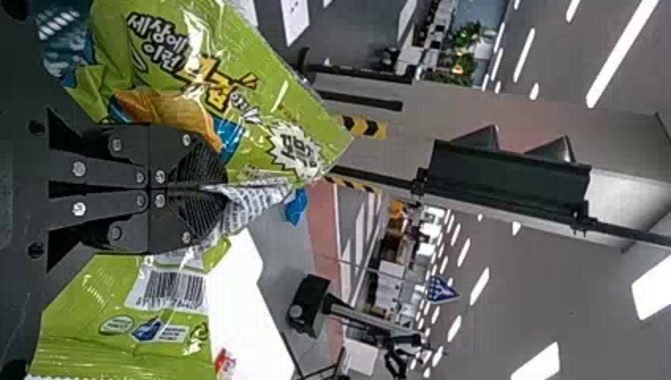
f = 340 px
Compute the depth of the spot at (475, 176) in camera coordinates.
5.9 ft
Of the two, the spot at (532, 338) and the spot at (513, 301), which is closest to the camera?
the spot at (532, 338)
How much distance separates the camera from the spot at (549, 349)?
12.3 ft
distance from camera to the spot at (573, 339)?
11.0 ft
